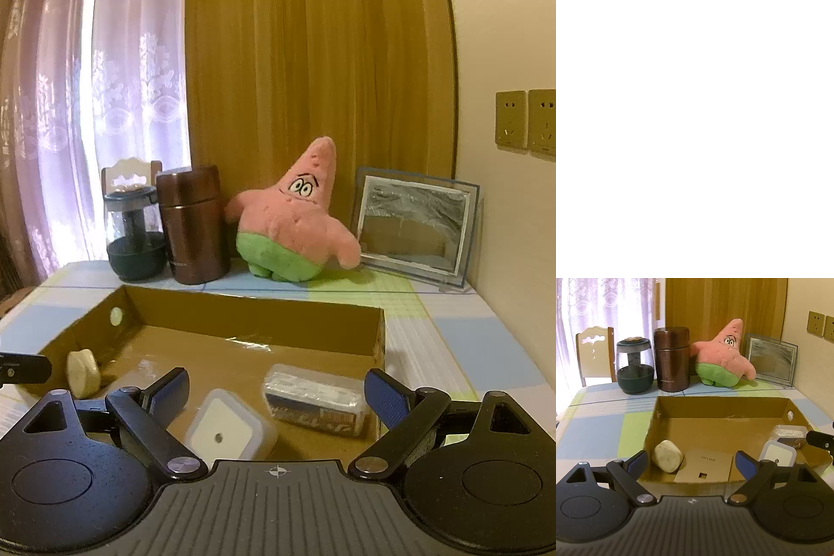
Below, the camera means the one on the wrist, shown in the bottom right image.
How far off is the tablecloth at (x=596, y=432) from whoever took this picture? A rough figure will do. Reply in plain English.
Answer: The tablecloth at (x=596, y=432) sits 0.33 metres from the camera.
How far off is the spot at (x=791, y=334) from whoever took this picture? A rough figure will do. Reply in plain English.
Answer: The spot at (x=791, y=334) sits 0.51 metres from the camera.
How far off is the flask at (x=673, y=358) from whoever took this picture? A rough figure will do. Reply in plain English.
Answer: The flask at (x=673, y=358) sits 0.43 metres from the camera.
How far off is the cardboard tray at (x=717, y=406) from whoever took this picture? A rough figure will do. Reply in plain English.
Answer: The cardboard tray at (x=717, y=406) sits 0.37 metres from the camera.
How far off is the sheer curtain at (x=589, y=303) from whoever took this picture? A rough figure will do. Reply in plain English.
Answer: The sheer curtain at (x=589, y=303) sits 0.83 metres from the camera.
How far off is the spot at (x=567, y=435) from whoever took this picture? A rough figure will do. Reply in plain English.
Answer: The spot at (x=567, y=435) sits 0.31 metres from the camera.
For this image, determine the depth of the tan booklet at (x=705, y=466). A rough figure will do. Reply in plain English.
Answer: In this image, the depth of the tan booklet at (x=705, y=466) is roughly 0.27 metres.
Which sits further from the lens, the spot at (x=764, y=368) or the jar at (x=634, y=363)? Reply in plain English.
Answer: Of the jar at (x=634, y=363) and the spot at (x=764, y=368), the one farther from the camera is the spot at (x=764, y=368).
